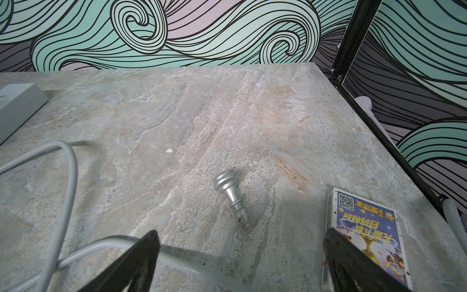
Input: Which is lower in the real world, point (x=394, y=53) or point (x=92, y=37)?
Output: Point (x=92, y=37) is lower.
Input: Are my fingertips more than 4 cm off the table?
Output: yes
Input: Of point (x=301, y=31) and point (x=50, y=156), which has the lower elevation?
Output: It's point (x=50, y=156).
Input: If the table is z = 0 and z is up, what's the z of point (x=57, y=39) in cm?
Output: It's 4.2 cm up.
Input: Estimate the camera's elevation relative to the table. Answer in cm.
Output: It's 17.9 cm up.
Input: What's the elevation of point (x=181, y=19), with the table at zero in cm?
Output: It's 8.1 cm up.
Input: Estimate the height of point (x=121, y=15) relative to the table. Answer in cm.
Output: Its height is 8.4 cm.
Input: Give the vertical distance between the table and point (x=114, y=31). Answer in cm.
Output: Its height is 5.7 cm.
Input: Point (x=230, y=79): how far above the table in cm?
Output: Its height is 0.0 cm.
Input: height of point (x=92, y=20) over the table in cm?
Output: It's 7.4 cm up.
